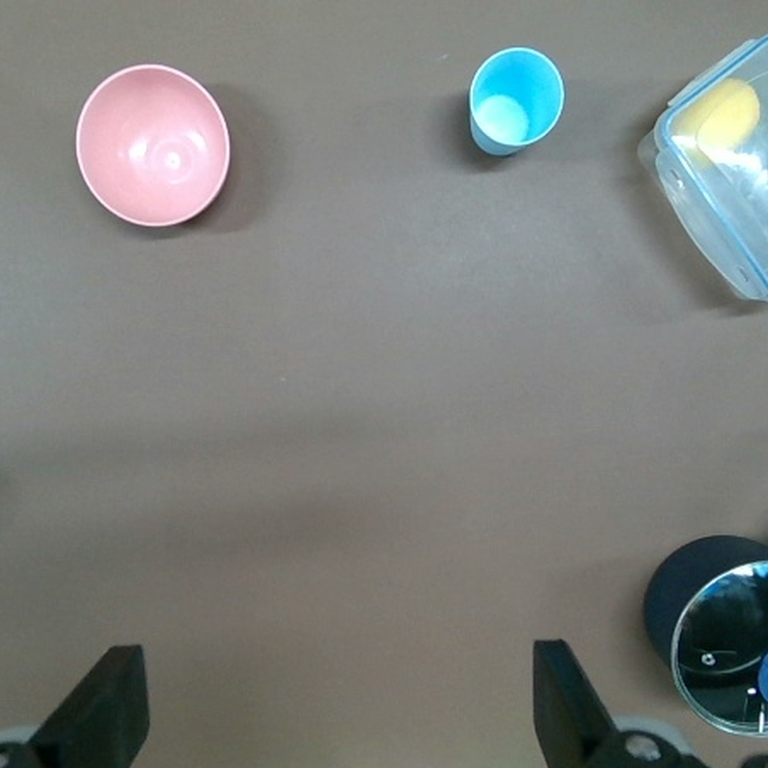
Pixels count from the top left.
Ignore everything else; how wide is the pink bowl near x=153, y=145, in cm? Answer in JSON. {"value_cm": 13.1}
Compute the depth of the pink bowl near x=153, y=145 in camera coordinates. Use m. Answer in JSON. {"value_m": 0.602}
